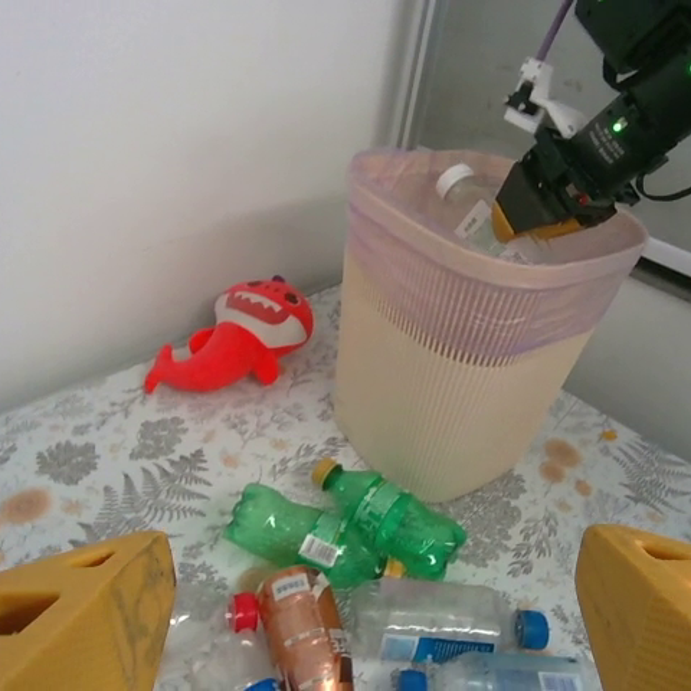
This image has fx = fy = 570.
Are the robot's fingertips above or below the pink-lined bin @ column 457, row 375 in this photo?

below

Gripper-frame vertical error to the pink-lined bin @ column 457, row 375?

down 164mm

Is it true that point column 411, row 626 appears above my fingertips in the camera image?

no

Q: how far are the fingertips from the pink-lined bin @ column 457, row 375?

410mm

